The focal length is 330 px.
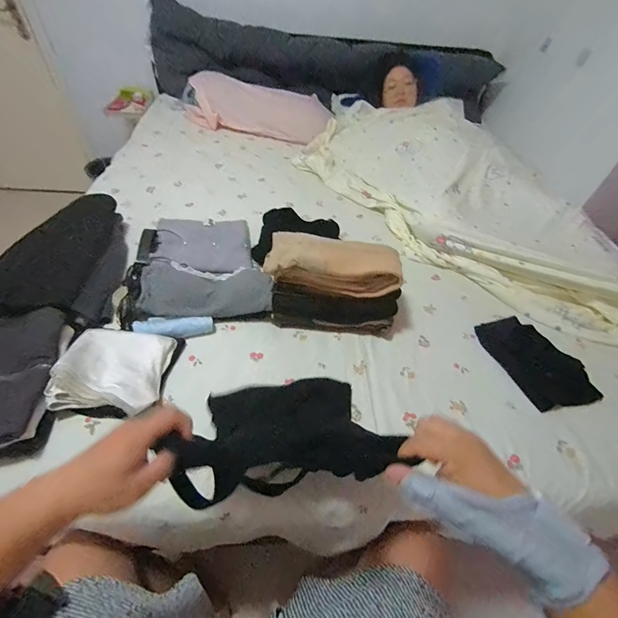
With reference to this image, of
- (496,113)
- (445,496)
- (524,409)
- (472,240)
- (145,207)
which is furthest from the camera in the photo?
(496,113)

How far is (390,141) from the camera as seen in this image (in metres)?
1.324

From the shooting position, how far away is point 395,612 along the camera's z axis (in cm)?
46.3

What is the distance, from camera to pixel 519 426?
640mm

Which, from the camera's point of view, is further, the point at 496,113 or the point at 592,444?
the point at 496,113

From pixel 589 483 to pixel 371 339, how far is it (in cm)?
46.7

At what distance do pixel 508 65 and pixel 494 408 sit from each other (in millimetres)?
1799

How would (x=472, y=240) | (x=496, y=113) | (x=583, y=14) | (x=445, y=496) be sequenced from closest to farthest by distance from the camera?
(x=445, y=496)
(x=472, y=240)
(x=583, y=14)
(x=496, y=113)

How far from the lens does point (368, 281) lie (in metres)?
0.725

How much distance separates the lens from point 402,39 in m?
1.709

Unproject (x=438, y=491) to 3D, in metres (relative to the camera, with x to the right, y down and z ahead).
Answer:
(0.115, 0.163, 0.289)

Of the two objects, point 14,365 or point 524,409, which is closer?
point 14,365

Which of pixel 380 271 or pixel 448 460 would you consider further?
pixel 380 271

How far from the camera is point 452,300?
35.07 inches

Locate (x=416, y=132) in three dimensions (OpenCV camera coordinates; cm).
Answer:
(42.5, -69.8, 128.7)

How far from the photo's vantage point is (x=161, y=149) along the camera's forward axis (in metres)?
1.319

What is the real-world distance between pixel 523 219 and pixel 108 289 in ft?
3.947

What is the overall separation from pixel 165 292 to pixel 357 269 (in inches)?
17.33

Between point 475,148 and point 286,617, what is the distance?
1.509 meters

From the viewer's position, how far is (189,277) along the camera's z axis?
2.540 ft

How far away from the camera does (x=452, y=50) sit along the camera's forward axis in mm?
1686

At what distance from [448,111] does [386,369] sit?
131.8 cm

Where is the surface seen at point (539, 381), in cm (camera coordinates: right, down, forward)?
(50.1, 15.8, 70.8)
